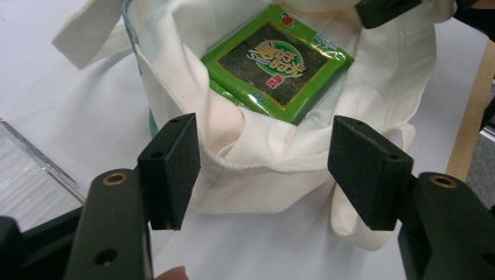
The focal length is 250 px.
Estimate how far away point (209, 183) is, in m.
0.152
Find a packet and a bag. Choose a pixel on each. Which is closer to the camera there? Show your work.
Packet: pixel (272, 65), depth ≈ 24.8 cm
Bag: pixel (265, 154), depth ≈ 17.9 cm
Compare the depths: 17.9 < 24.8
Answer: bag
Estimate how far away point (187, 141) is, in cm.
9.5
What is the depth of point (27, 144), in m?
0.200
